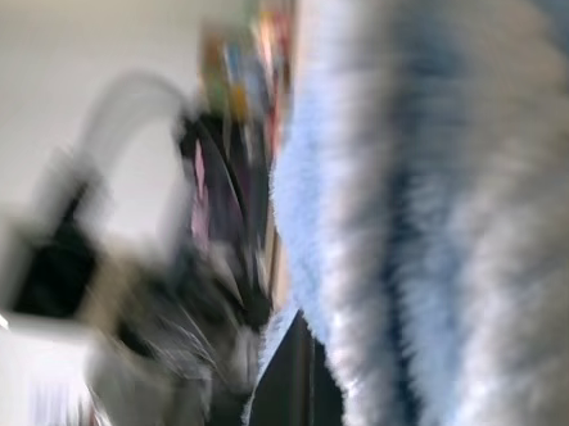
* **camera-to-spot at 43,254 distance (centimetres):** 22.4
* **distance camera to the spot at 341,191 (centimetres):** 6.0
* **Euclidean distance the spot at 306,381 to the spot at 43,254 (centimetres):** 19.6
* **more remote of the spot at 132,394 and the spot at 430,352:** spot at 132,394
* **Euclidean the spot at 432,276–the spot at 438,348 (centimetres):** 0.8
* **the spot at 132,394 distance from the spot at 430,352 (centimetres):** 28.4
